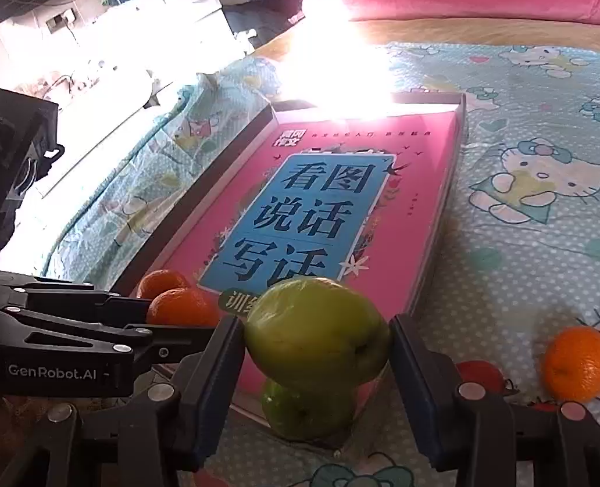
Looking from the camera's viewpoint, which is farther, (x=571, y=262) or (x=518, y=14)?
(x=518, y=14)

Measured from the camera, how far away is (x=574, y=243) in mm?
184

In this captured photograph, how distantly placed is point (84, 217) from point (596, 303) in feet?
1.966

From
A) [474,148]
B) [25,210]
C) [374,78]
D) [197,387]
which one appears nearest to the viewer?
[197,387]

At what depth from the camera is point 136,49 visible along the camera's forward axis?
119.8 centimetres

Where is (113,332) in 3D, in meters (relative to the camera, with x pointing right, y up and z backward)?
(-0.080, -0.038, -0.134)

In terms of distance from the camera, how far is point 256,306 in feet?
0.398

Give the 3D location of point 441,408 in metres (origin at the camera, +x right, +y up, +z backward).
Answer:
(0.032, -0.039, -0.072)

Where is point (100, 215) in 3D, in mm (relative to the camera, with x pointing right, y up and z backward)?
(-282, 36, -447)

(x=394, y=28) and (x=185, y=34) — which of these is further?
(x=185, y=34)

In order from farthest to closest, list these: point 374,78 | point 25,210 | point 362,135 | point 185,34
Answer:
point 185,34 → point 25,210 → point 374,78 → point 362,135

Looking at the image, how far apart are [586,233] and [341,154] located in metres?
0.228

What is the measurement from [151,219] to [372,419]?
0.319m

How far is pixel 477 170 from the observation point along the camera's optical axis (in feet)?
0.859

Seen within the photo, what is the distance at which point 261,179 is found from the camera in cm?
34.9

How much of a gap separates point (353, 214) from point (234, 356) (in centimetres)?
18.1

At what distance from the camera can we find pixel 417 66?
42.5 cm

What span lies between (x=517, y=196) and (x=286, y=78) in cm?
43.6

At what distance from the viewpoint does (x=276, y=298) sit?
0.379 ft

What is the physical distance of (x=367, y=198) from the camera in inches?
10.86

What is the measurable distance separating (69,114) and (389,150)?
1.237m

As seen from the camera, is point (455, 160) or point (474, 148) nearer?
point (455, 160)

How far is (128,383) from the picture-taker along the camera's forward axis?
115 mm
